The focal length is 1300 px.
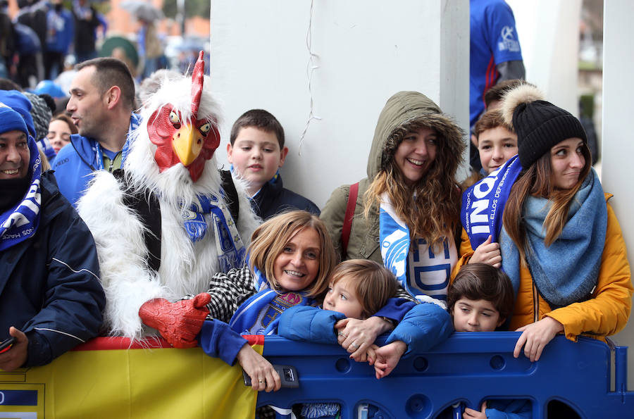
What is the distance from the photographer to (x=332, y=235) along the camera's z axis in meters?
6.45

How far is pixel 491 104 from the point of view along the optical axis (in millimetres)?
8016

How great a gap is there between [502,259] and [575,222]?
432mm

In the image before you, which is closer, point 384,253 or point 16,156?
point 16,156

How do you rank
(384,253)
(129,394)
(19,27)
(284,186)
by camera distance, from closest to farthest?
(129,394)
(384,253)
(284,186)
(19,27)

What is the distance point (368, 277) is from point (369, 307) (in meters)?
0.13

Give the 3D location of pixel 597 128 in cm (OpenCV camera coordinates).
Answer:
(645, -186, 2992)

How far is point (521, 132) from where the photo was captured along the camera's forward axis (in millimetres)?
5902

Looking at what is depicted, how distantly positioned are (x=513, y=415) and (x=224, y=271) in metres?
1.52

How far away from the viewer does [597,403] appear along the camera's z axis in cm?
508

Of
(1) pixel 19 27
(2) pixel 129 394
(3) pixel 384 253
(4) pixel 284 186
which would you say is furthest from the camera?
(1) pixel 19 27

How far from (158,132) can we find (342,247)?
4.35 ft

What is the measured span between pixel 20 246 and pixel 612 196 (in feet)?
9.56

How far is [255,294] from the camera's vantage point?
546 cm

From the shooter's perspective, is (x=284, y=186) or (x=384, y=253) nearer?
(x=384, y=253)

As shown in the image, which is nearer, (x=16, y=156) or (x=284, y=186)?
(x=16, y=156)

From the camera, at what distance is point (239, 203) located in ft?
20.5

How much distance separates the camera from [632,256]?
6.09 m

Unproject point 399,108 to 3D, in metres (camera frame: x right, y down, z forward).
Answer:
(0.40, -0.49, 6.36)

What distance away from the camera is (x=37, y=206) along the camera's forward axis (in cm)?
494

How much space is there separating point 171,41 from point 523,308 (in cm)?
3808

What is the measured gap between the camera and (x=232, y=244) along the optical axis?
589 centimetres

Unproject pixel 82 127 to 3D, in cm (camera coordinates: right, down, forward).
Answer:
(-138, -48, 768)
